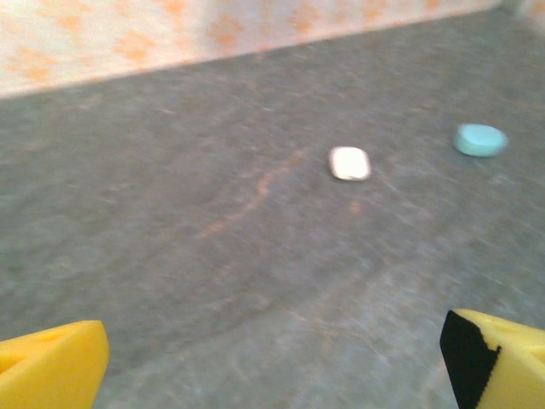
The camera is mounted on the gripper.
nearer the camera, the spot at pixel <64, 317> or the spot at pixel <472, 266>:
The spot at pixel <64, 317>.
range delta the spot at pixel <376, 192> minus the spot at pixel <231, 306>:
8.7 centimetres.
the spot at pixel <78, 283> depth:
33.1 centimetres.
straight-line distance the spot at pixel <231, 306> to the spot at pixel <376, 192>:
22.2 centimetres.
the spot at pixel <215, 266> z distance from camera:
34.8 centimetres.
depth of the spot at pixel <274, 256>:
35.7 centimetres.
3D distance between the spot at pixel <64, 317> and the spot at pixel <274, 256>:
20.9 centimetres.
